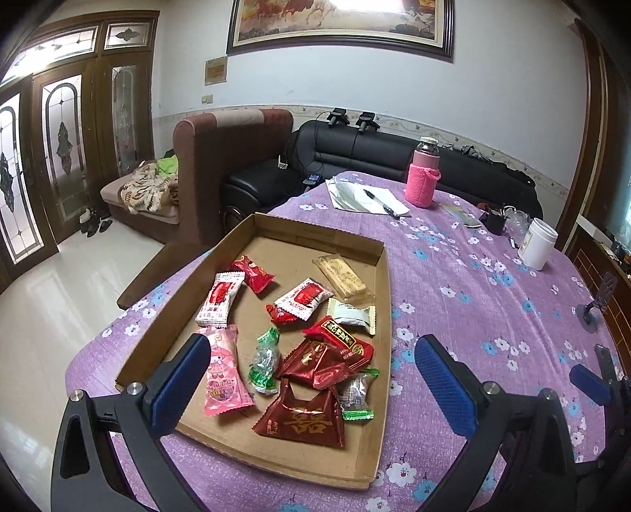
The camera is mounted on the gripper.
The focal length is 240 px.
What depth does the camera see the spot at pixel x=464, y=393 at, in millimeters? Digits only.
63
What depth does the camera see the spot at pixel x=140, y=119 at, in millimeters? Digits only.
2018
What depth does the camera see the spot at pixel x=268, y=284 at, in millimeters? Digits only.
290
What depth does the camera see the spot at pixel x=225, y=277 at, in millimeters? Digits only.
275
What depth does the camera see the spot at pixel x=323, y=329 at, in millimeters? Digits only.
225
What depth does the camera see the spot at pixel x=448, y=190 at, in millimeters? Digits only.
1304
